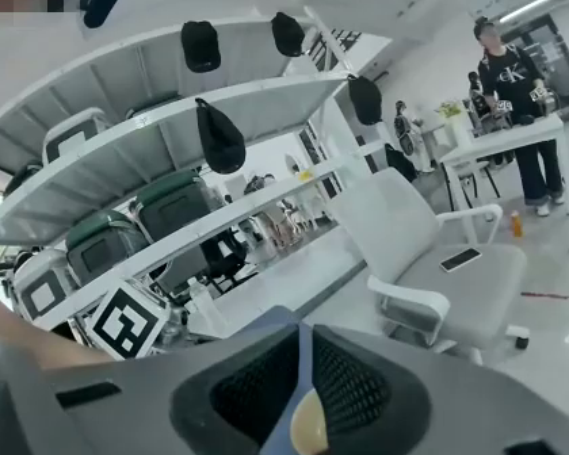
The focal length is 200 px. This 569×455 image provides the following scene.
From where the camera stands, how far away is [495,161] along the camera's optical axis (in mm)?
2034

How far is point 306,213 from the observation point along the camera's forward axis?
3.939 m

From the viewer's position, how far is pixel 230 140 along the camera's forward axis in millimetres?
616

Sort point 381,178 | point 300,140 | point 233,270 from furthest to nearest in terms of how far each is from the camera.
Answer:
point 300,140, point 233,270, point 381,178

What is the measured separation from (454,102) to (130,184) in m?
2.026

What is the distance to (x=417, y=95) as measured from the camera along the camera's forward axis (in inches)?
127.27

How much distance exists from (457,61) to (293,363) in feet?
16.062

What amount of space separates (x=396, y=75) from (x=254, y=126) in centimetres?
423.8

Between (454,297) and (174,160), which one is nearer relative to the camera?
(454,297)

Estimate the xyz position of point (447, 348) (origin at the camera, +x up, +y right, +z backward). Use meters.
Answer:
(-0.576, 0.742, -0.689)

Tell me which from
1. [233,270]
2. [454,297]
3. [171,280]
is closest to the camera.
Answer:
[454,297]

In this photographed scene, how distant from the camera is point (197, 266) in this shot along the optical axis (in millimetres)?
1532

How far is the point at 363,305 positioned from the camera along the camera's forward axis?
1.156 metres

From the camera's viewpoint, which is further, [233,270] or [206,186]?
[233,270]

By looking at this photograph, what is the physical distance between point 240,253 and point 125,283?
196.2 centimetres

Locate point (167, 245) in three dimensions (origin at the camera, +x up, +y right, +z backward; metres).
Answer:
(-0.056, -0.364, -0.598)

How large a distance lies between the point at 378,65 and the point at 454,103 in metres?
3.728

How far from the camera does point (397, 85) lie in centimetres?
344.1

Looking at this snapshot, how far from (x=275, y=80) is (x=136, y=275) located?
0.899 metres

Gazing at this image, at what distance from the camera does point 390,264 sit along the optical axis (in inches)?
27.36

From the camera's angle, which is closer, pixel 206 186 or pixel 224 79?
pixel 206 186

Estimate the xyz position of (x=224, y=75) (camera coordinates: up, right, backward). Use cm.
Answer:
(96.1, -40.5, -111.1)

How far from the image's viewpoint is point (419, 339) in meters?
0.861
